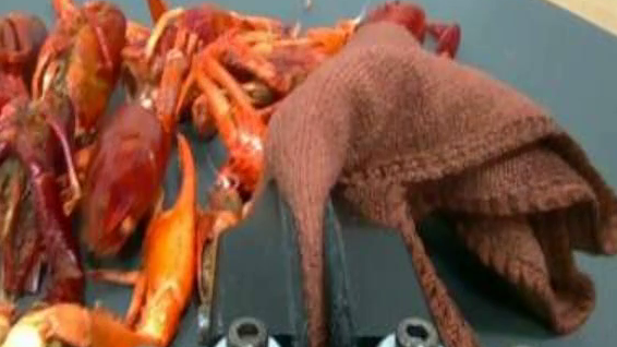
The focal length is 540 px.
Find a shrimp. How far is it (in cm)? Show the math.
Pixel: (126, 166)
Opposite edges: (96, 141), (167, 159)
Apparent size = √((167 - 96)² + (159 - 141)²) = 73 px
True size ≈ 2.4 cm
Depth = focal length × true size / apparent size = 540 × 2.4 / 73 = 17.8 cm
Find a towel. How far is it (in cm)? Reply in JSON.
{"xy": [430, 148], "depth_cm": 13.9}
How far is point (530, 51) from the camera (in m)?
0.332
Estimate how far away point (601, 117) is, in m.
0.284
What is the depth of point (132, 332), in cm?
14.8
